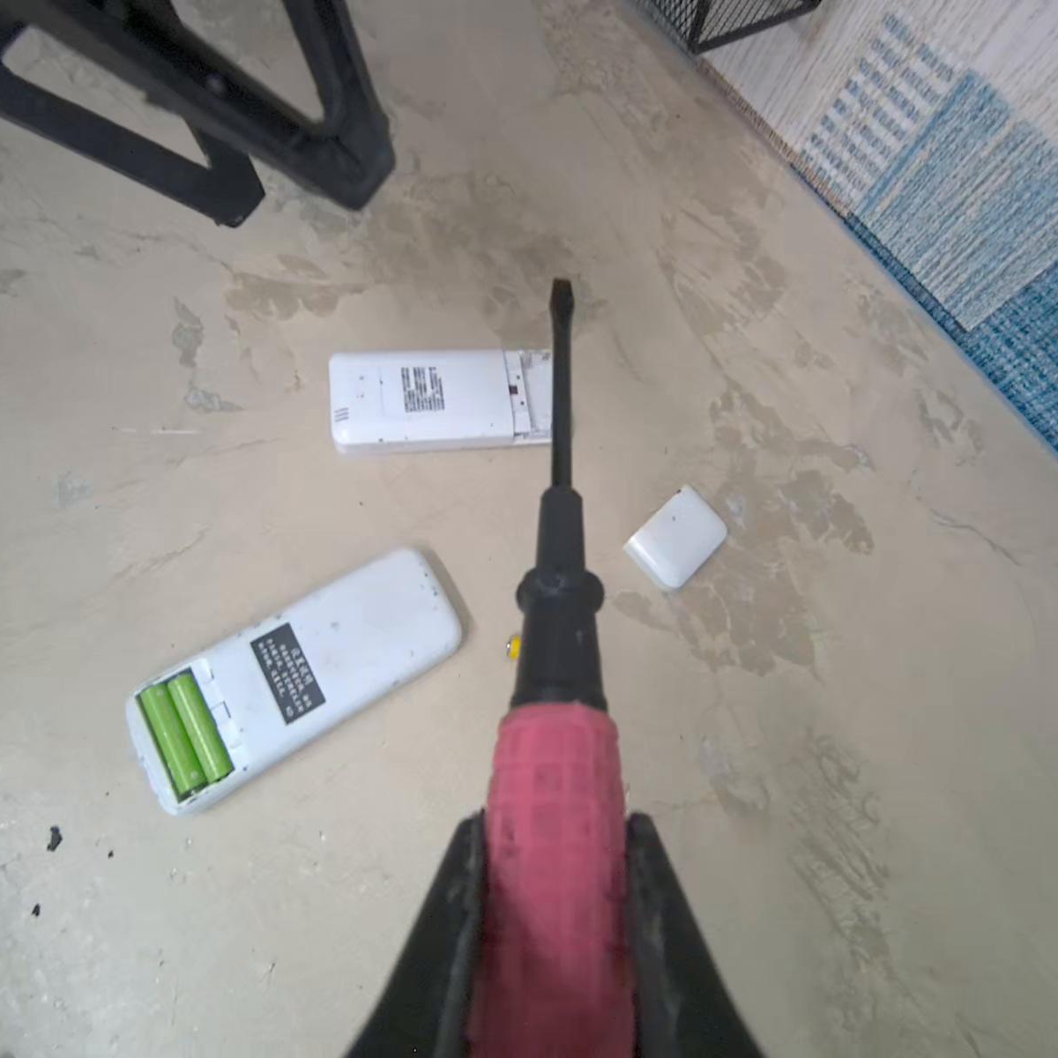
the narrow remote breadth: 0.053 meters
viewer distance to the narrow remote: 0.263 meters
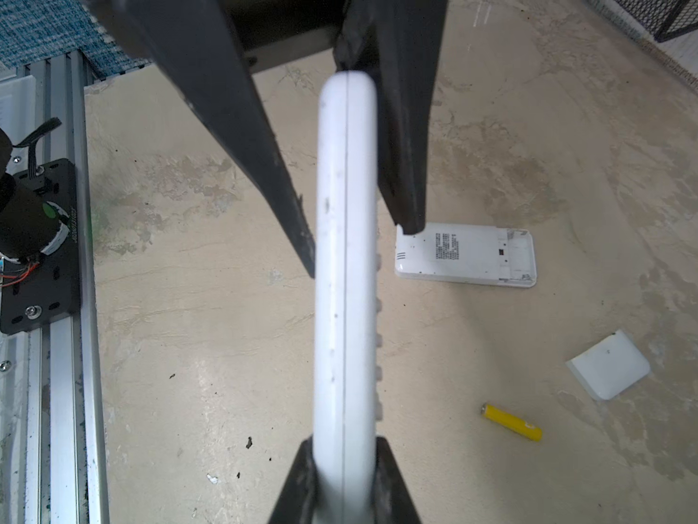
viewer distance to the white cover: 0.256 meters
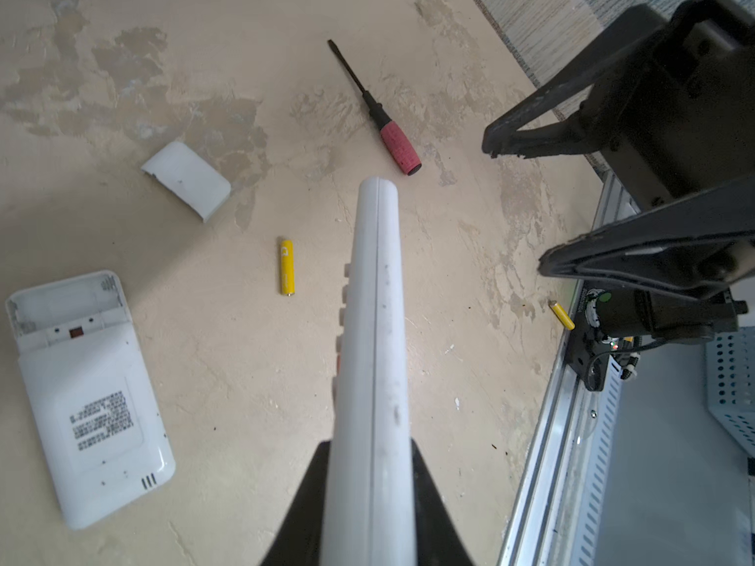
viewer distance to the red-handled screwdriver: 0.358 meters
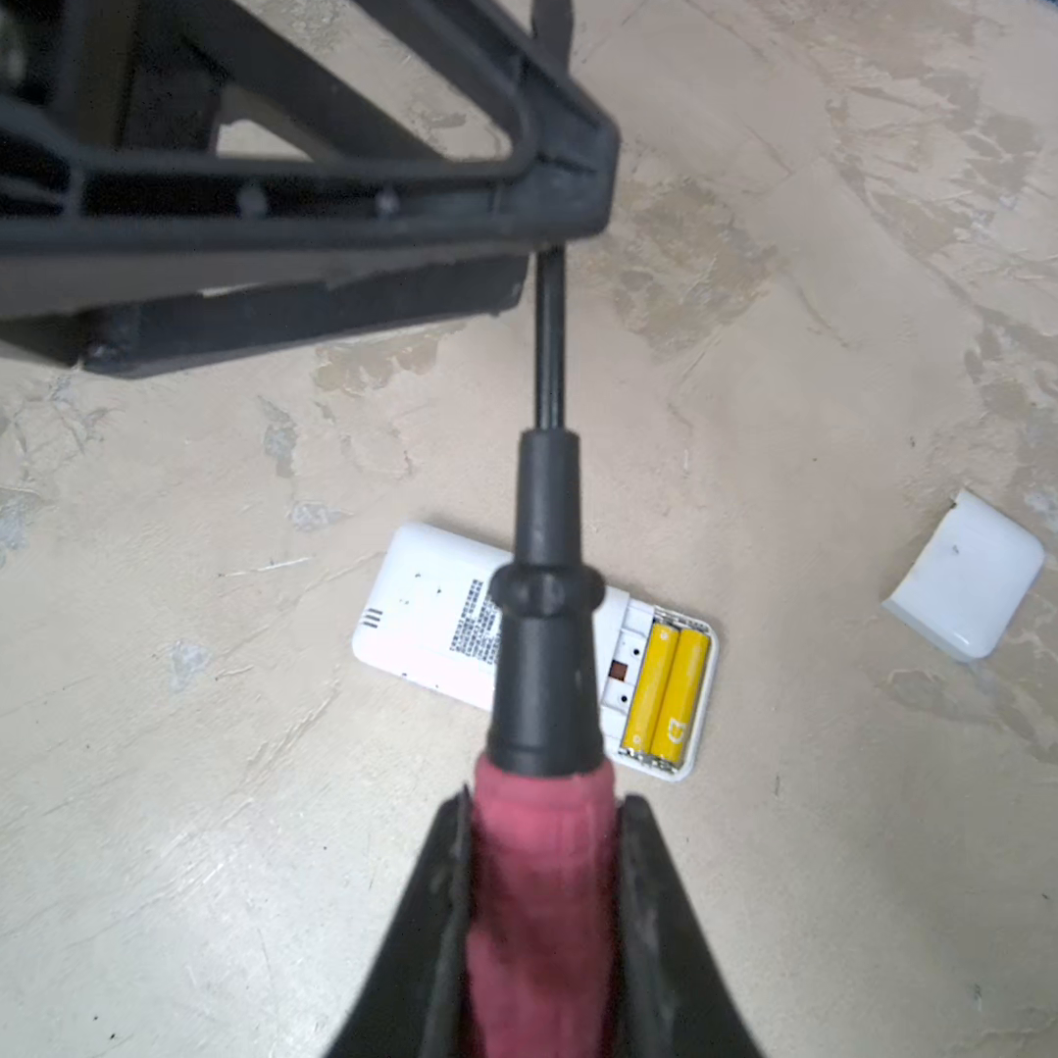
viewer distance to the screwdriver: 0.092 meters
